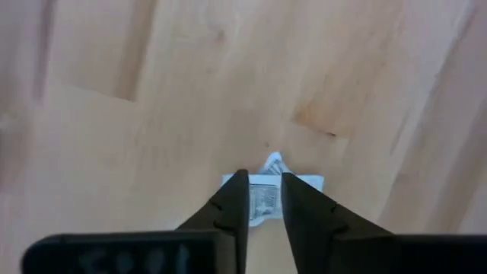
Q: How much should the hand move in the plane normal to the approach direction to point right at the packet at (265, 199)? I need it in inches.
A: Move the gripper 0.1 inches right and 1.3 inches down.
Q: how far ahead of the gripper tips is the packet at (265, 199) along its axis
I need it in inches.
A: It's 1.4 inches.
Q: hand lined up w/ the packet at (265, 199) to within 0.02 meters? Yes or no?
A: No.
